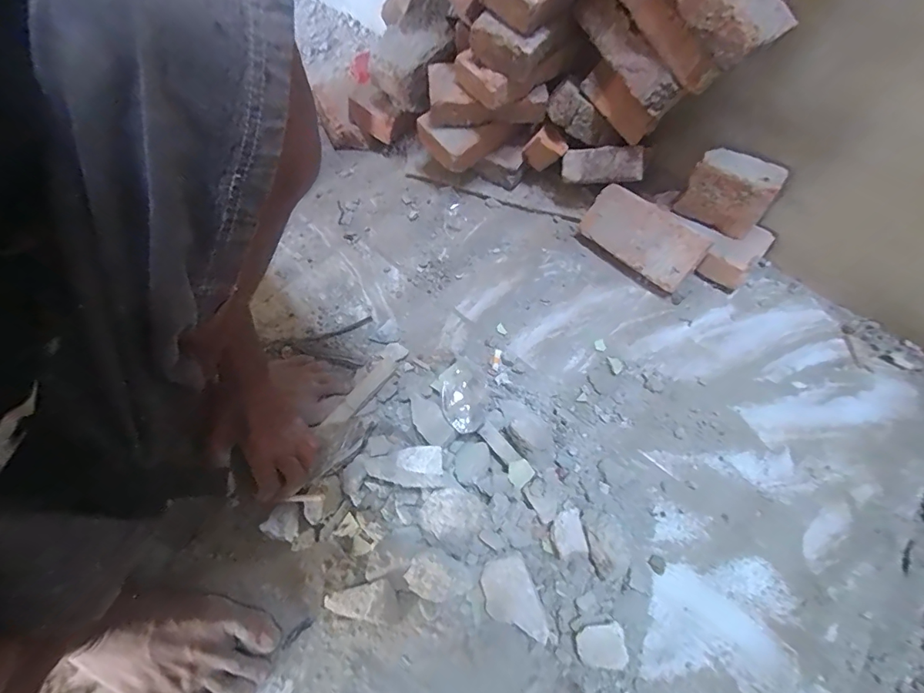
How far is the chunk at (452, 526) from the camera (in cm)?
45.3
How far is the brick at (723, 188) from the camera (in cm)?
62.3
